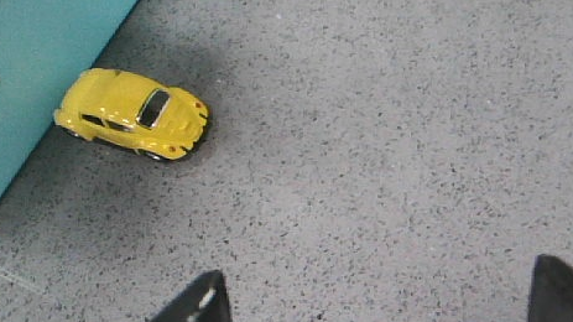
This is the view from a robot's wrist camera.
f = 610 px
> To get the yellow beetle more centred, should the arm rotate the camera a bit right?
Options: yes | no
no
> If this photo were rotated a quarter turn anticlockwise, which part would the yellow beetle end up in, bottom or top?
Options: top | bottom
bottom
